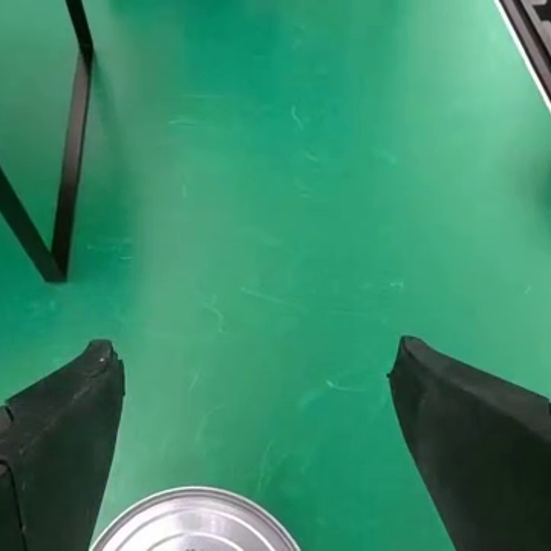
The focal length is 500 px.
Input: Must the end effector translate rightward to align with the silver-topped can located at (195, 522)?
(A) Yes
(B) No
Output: B
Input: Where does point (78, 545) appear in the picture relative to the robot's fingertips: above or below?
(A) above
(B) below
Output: B
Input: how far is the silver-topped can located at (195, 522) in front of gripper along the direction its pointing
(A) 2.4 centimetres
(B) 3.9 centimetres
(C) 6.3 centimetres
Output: B
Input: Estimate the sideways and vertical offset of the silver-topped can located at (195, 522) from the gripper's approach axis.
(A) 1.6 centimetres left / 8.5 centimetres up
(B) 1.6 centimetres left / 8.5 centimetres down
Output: B
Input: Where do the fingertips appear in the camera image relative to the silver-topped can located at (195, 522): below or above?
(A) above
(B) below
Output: A
